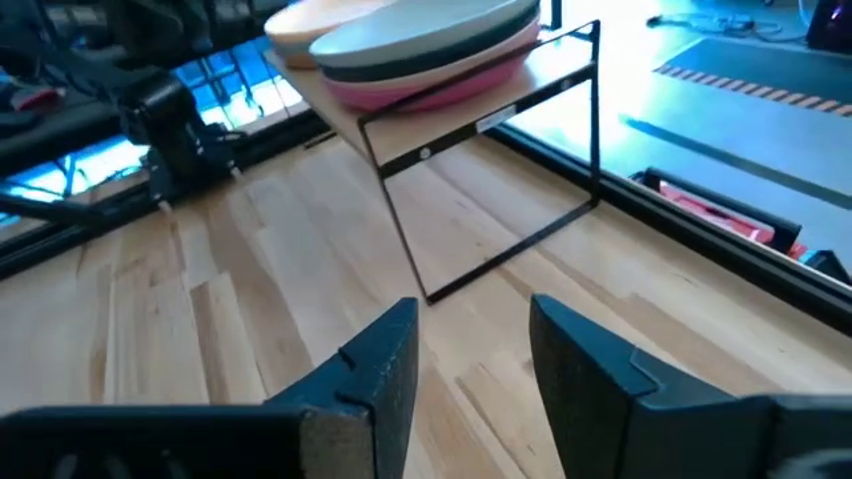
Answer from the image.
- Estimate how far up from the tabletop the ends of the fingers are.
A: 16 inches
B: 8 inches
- B
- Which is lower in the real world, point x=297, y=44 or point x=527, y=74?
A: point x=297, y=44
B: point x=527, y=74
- B
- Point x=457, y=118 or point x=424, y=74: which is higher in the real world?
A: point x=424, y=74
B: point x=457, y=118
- A
